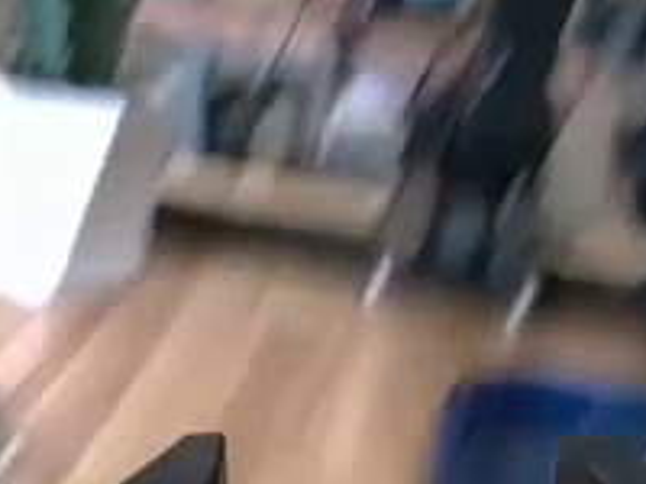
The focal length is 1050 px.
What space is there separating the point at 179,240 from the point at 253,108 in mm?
1311

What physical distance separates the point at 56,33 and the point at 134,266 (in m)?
0.173

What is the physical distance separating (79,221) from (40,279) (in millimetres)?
55

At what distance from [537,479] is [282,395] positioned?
15.8 centimetres

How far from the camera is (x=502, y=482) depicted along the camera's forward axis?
0.566 meters

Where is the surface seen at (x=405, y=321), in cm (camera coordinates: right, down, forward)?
(5.8, 5.7, 74.7)

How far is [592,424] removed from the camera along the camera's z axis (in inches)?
25.02

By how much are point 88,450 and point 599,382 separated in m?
0.313

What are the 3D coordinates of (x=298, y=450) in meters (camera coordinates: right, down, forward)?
(-0.014, 0.115, 0.573)

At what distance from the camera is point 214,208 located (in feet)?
2.830

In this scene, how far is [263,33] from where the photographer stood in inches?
71.83

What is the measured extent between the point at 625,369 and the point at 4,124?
447 millimetres

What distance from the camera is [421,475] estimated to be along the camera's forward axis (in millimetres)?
563

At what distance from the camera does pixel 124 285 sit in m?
0.741

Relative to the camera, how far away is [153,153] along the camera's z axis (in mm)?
716

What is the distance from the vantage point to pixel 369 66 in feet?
5.932

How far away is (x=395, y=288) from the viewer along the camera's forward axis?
795 millimetres

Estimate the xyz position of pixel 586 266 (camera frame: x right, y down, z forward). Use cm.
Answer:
(20.7, 2.0, 82.8)
